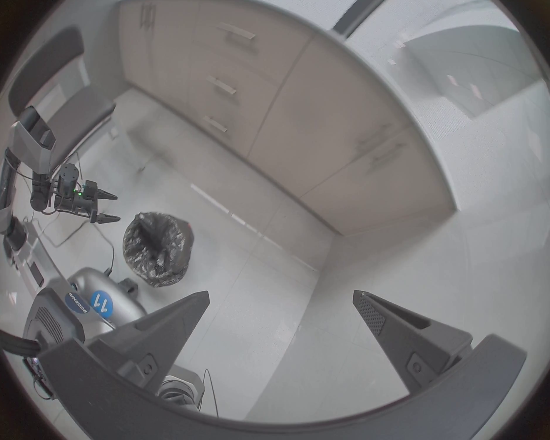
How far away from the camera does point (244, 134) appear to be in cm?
64.7

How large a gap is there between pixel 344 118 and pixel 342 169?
20.8 centimetres

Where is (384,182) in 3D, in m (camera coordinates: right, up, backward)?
(0.416, 0.144, -0.493)

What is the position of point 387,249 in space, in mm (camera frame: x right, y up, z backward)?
(522, -140, -597)

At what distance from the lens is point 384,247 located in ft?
2.038

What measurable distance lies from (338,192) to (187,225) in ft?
2.162

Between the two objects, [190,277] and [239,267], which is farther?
[239,267]

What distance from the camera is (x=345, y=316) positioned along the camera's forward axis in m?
0.580

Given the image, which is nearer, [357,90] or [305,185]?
[357,90]

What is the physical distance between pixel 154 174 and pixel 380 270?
1228 mm

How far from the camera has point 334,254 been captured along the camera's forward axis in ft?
3.065

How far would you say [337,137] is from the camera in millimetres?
458

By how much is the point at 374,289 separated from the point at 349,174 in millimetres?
499

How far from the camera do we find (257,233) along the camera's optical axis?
0.845 m

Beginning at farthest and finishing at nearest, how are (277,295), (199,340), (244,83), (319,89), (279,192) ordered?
(279,192) > (277,295) > (199,340) > (244,83) > (319,89)

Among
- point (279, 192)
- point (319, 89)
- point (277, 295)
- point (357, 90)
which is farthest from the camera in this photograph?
point (279, 192)

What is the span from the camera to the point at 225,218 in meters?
0.791

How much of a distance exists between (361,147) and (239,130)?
0.531 meters

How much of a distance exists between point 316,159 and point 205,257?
683 mm

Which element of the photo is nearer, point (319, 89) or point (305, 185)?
point (319, 89)

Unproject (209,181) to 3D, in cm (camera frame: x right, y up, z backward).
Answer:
(-37.0, 21.7, -80.0)

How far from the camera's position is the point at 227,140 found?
72.9 cm

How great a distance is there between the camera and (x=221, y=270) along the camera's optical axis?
71.9 cm
